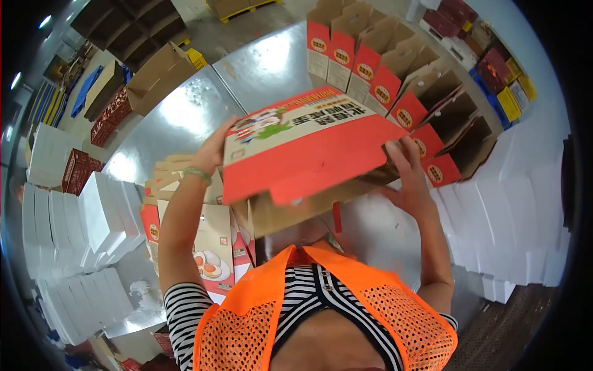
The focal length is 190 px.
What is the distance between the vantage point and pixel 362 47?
40.5 cm

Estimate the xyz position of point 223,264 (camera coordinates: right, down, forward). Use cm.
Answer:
(-18.1, 23.8, 49.9)

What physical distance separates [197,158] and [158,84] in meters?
1.098

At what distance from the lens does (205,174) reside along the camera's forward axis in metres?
0.379

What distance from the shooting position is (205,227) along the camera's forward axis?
0.502 m

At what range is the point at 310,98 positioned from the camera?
40.9 cm

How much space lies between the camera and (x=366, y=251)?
565 millimetres

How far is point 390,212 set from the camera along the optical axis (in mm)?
571

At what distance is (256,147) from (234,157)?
1.61 inches

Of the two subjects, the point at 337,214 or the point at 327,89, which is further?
the point at 337,214

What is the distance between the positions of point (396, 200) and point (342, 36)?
0.474 metres

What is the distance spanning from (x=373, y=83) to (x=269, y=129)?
368mm

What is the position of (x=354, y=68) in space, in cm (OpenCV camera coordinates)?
(22.4, -37.0, 50.2)

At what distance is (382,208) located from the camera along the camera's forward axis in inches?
22.74

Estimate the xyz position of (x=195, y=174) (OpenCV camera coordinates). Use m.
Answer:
(-0.190, -0.018, 0.367)

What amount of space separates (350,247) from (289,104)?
47.5cm

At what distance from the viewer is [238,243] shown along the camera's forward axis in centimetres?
50.4

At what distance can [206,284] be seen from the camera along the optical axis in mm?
512

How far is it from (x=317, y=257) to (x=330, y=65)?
614 mm
